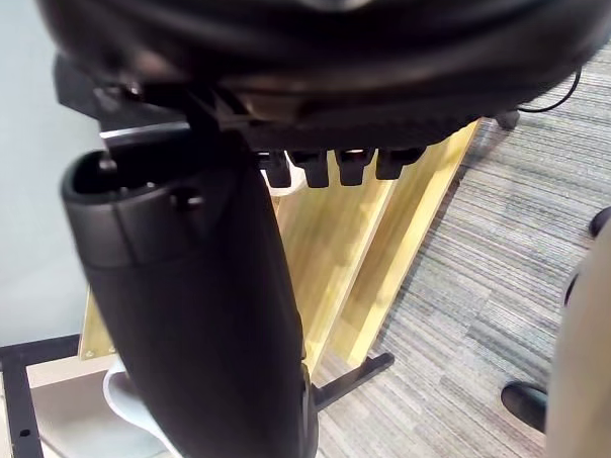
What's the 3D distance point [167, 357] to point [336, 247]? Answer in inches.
about 14.4 inches
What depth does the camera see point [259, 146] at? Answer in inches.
about 2.5 inches
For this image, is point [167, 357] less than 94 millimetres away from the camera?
yes
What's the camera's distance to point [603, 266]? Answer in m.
about 0.132 metres
